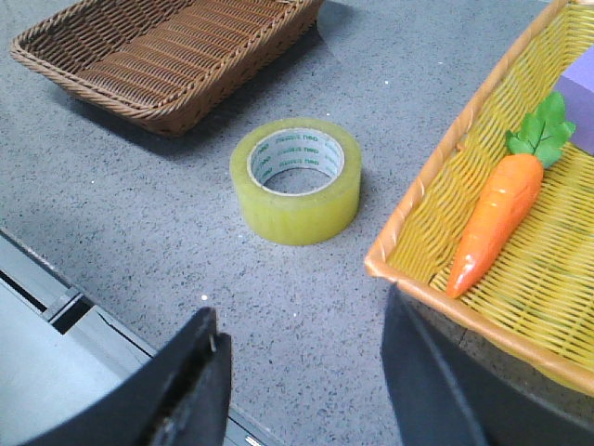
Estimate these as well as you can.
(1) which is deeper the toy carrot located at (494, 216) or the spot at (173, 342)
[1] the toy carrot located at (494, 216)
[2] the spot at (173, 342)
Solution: [1] the toy carrot located at (494, 216)
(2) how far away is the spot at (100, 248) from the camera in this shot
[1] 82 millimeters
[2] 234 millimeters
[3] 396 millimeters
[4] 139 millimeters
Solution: [3] 396 millimeters
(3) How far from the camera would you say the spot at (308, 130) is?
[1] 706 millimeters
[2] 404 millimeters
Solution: [2] 404 millimeters
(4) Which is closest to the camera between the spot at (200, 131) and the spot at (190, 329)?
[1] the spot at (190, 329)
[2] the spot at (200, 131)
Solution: [1] the spot at (190, 329)
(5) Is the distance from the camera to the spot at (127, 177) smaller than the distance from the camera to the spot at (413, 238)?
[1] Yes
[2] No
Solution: [2] No
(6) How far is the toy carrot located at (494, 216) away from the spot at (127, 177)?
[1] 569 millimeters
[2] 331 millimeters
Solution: [2] 331 millimeters
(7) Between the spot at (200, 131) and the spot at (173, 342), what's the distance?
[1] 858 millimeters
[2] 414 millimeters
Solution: [2] 414 millimeters
